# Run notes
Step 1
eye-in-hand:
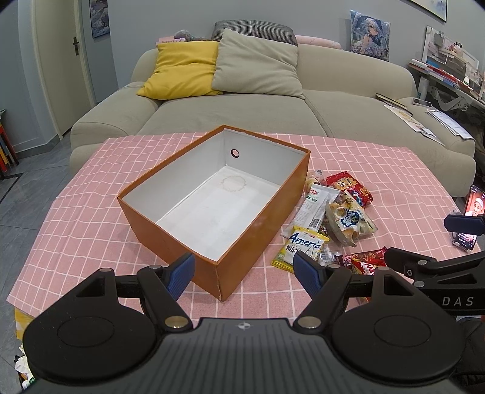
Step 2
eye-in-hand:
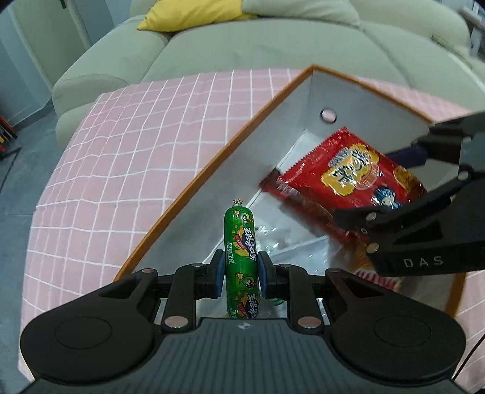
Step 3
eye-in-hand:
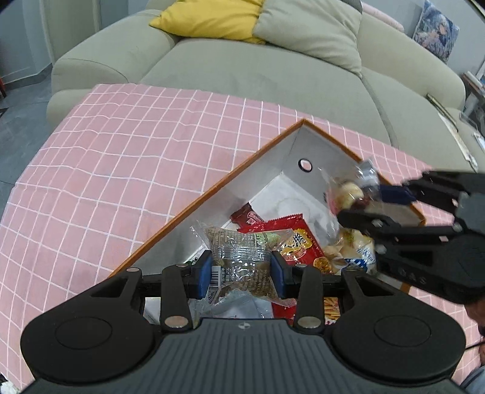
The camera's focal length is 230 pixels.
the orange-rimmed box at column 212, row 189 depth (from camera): 19 cm
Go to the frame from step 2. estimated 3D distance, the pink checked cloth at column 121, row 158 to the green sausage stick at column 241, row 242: 28 cm
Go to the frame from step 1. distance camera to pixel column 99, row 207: 46 cm
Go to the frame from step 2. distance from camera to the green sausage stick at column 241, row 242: 15 cm
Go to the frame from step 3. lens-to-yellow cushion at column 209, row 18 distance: 58 cm
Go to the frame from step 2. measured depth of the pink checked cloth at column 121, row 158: 32 cm
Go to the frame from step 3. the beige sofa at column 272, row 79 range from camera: 53 cm
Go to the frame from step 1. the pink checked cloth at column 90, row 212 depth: 45 cm
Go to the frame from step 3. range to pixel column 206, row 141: 37 cm
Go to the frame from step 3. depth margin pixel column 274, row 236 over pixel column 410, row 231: 4 cm
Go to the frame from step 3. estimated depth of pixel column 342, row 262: 24 cm
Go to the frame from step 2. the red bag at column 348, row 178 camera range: 17 cm
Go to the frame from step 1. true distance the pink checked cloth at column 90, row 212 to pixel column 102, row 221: 5 cm
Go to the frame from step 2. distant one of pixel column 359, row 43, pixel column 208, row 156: pixel column 359, row 43
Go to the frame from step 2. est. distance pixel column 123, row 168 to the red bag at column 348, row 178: 31 cm
